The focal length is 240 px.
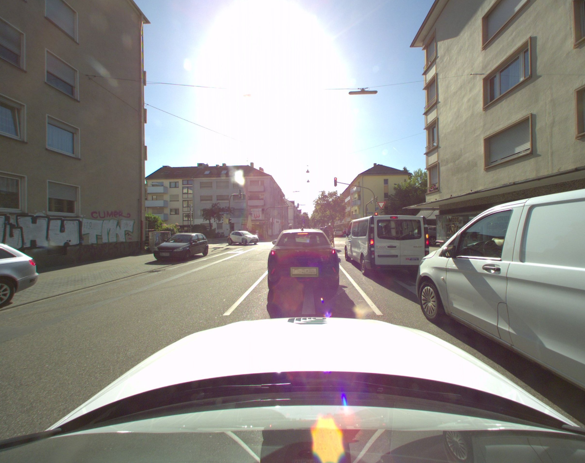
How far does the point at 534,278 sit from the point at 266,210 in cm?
4688

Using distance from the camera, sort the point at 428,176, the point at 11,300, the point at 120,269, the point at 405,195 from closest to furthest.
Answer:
the point at 11,300, the point at 120,269, the point at 428,176, the point at 405,195

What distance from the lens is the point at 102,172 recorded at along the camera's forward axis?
43.0ft

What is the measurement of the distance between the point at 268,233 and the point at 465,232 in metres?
45.7

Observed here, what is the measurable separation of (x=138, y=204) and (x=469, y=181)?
19384 mm

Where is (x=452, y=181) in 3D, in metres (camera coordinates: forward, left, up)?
(12.90, -9.11, 2.78)

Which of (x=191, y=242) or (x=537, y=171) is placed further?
(x=191, y=242)

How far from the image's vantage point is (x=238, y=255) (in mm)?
14655

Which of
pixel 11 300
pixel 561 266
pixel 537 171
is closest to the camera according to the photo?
pixel 561 266

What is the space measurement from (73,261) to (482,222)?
15423 mm

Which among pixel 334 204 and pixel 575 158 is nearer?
pixel 575 158

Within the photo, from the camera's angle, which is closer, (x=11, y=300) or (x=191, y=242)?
(x=11, y=300)

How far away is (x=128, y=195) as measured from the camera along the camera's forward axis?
48.8 ft

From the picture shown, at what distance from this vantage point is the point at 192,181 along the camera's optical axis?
49.4m

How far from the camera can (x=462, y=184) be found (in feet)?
39.6

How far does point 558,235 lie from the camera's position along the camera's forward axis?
6.28ft

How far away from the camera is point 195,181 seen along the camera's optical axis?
4941 centimetres

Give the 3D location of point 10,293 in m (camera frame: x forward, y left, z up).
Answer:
(5.52, 6.16, -1.34)

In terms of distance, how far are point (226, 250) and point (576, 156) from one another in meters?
18.9

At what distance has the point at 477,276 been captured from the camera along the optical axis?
2739mm

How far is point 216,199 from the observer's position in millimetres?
49398

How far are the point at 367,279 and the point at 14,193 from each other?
14278 mm

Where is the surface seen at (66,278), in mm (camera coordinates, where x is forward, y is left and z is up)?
(8469, 7675, -1554)
